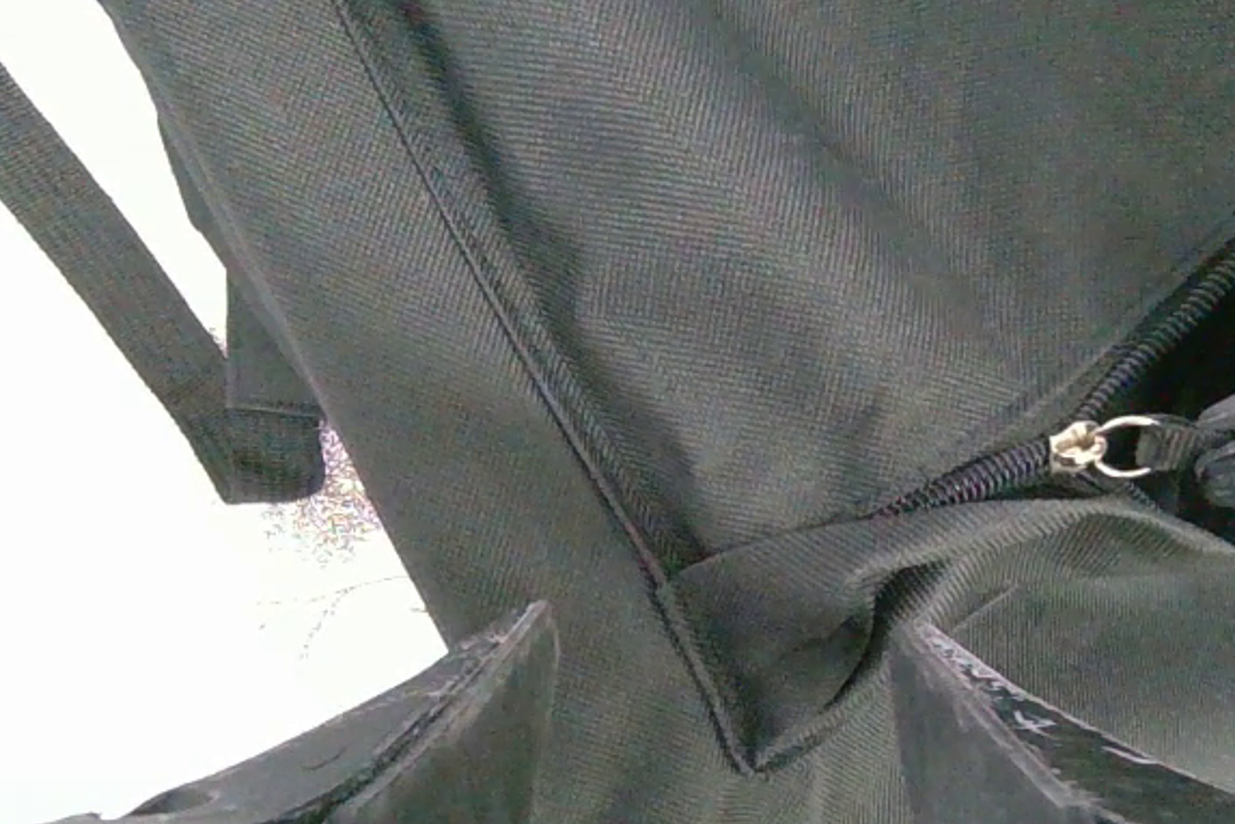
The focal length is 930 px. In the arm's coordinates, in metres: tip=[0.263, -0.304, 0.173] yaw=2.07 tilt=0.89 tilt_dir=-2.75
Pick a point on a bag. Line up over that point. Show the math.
Bag: pixel (854, 346)
Where the gripper would land: (704, 630)
Error right in the image ≈ 0.023 m
Error up in the image ≈ 0.048 m
Image right, in the arm's axes = (cos(yaw), sin(yaw)) = (cos(2.07), sin(2.07)) = (-0.479, 0.878)
Image up, in the arm's axes = (-sin(yaw), cos(yaw)) = (-0.878, -0.479)
Move = error right × image right + error up × image up = 0.023 × (-0.479, 0.878) + 0.048 × (-0.878, -0.479) = (-0.053, -0.003) m
Target = tip + move = (0.263, -0.304) + (-0.053, -0.003) = (0.210, -0.307) m
Length of the move = √((-0.053)² + (-0.003)²) = 0.053 m
Lined up to begin with (within 0.02 m)? 0.053 ≥ 0.02, so no
